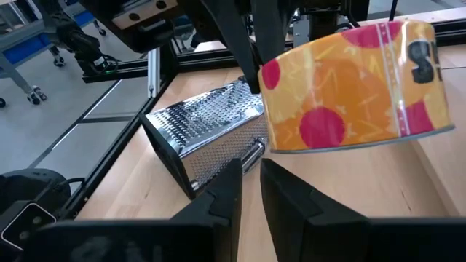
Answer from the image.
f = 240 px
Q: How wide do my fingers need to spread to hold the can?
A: 0.033 metres
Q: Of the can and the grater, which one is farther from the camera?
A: the grater
